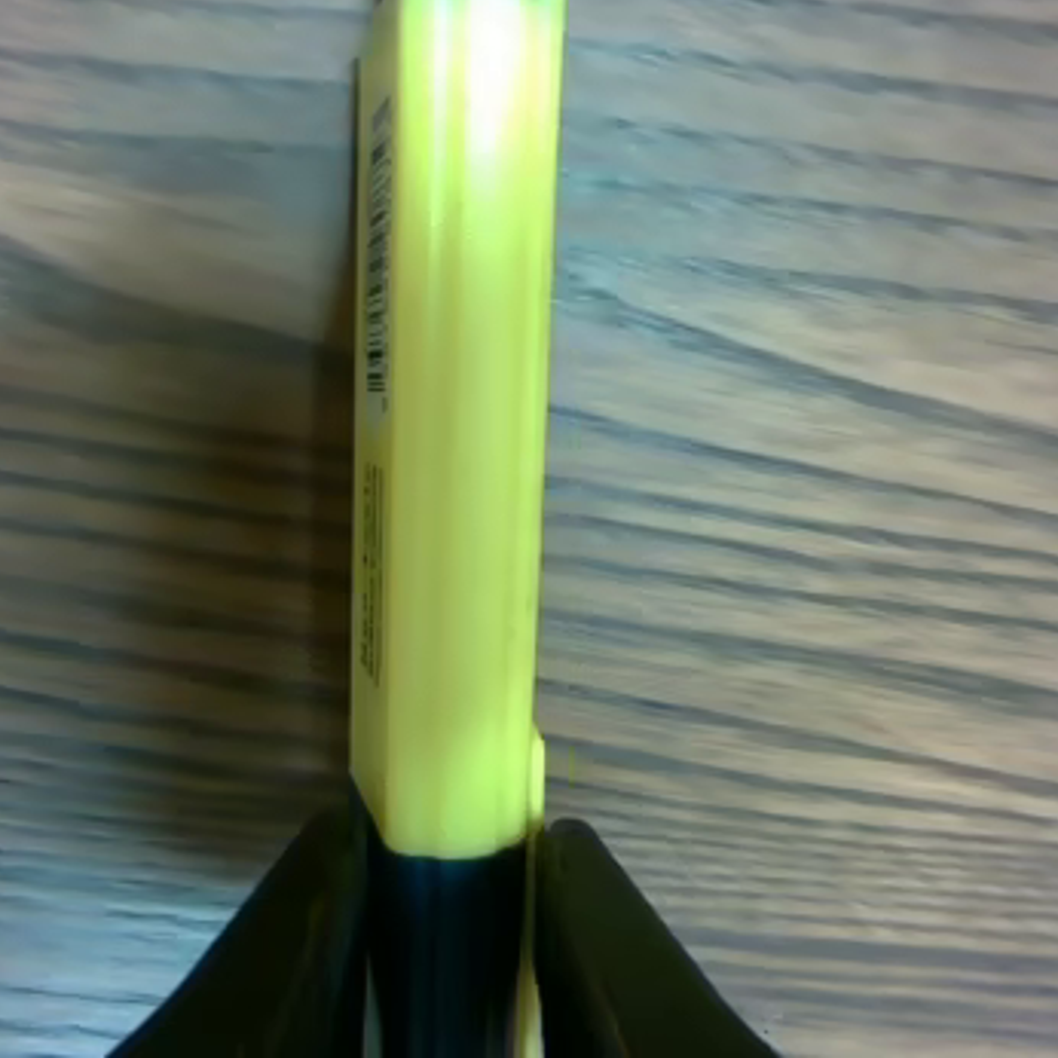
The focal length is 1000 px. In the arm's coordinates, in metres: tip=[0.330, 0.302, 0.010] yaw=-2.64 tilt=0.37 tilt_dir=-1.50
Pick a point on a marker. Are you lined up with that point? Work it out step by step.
Marker: at (457, 417)
Spot straight below the gripper: (460, 866)
Error right in the image ~ -0.003 m
Error up in the image ~ 0.043 m
Image right, in the arm's axes = (cos(yaw), sin(yaw)) = (cos(-2.64), sin(-2.64)) = (-0.877, -0.481)
Image up, in the arm's axes = (-sin(yaw), cos(yaw)) = (0.481, -0.877)
Move = error right * image right + error up * image up = -0.003 * (-0.877, -0.481) + 0.043 * (0.481, -0.877) = (0.023, -0.036) m
Goal = tip + move = (0.330, 0.302) + (0.023, -0.036) = (0.353, 0.266) m
Distance to move = sqrt(0.023**2 + (-0.036)**2) = 0.043 m
Lined up (within 0.02 m)? 0.043 >= 0.02, so no
